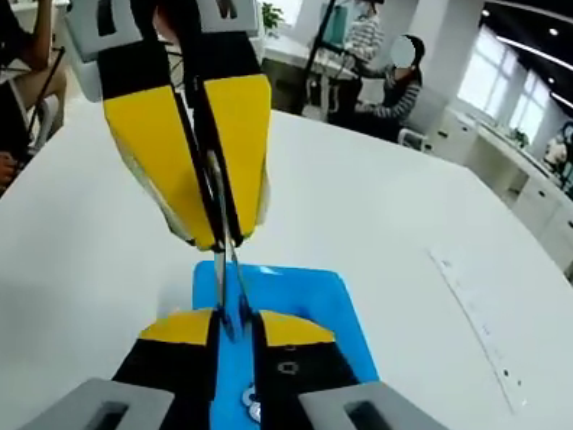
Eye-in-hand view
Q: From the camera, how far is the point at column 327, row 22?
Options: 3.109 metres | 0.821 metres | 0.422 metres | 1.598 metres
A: 1.598 metres
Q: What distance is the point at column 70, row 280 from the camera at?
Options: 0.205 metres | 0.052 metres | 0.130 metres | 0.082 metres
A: 0.205 metres
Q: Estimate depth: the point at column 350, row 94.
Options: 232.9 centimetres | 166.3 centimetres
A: 232.9 centimetres
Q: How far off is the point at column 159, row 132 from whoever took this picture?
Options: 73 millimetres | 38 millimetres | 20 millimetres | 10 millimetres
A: 73 millimetres
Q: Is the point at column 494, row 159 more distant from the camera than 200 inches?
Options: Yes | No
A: No
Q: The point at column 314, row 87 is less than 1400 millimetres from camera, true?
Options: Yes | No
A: No
